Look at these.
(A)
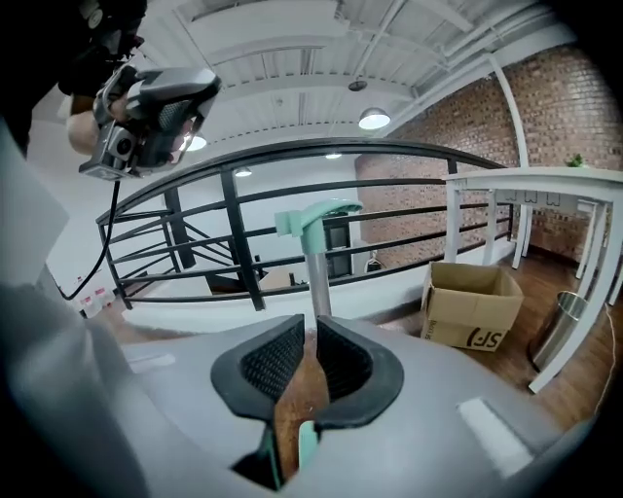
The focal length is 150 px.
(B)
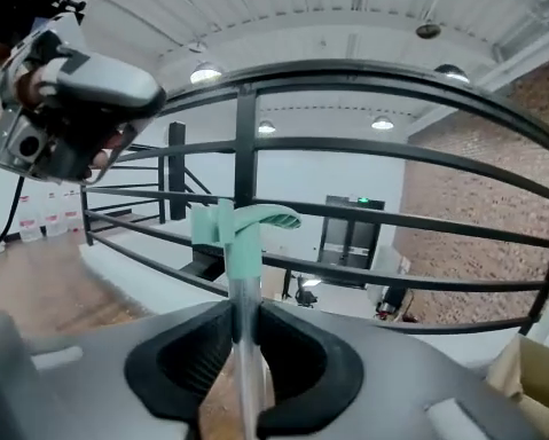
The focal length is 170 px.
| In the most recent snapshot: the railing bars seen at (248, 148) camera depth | 0.5 m |
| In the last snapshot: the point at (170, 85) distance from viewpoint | 2.5 m |
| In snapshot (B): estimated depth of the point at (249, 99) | 0.4 m |
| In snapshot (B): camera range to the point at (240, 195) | 0.5 m |
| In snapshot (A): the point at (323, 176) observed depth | 5.5 m |
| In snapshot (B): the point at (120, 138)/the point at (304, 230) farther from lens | The point at (304, 230) |
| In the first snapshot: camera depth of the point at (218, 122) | 2.4 m |
